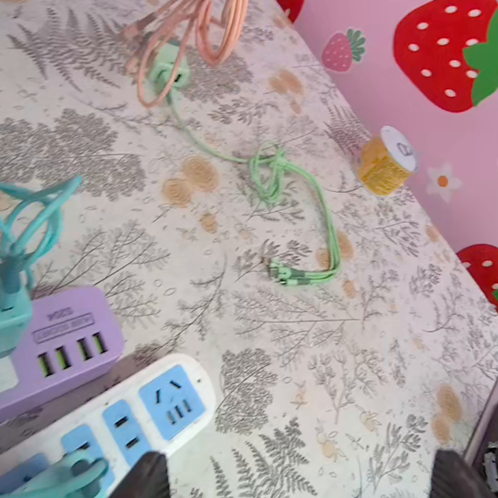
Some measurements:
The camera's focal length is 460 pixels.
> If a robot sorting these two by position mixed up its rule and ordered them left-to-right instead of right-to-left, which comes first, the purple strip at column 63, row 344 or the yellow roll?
The purple strip.
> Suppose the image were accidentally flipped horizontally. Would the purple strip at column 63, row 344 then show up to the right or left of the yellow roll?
Right.
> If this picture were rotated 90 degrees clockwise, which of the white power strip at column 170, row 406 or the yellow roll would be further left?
The white power strip.
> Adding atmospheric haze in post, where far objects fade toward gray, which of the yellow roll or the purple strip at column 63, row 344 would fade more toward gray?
The yellow roll.
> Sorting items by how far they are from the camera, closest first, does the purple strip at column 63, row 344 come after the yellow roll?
No.
